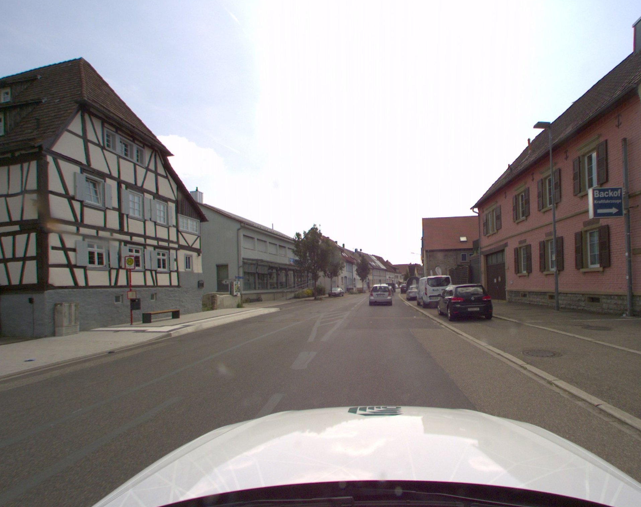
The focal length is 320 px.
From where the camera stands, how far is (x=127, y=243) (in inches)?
658

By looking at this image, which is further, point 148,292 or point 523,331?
point 148,292

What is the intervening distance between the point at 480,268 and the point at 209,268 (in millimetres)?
26340

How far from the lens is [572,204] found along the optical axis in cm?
1275

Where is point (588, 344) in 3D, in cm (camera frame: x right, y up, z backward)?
(612, -203, -640)

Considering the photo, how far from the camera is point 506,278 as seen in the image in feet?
63.0

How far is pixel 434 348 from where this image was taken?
7.23 metres

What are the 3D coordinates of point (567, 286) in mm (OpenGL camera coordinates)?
(11043, -1394, -12878)

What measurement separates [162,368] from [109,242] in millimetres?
11073

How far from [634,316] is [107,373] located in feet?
48.1

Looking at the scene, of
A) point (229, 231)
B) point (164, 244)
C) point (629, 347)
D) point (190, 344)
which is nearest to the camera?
point (629, 347)

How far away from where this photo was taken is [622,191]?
9.61 meters

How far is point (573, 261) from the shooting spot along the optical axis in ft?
41.2

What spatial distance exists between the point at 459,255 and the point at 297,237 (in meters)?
27.3

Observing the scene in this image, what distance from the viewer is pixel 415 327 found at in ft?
36.9

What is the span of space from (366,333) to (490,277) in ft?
55.9

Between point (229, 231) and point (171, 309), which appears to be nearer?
point (171, 309)

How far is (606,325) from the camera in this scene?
8554 mm

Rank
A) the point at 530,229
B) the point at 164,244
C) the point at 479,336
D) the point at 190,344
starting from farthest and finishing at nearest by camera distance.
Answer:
the point at 164,244 → the point at 530,229 → the point at 190,344 → the point at 479,336

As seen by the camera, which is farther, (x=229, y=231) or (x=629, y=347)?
(x=229, y=231)

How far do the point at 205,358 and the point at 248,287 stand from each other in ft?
96.1

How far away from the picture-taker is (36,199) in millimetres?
13364

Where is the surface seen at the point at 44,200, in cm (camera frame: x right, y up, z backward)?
(-950, 175, -1333)
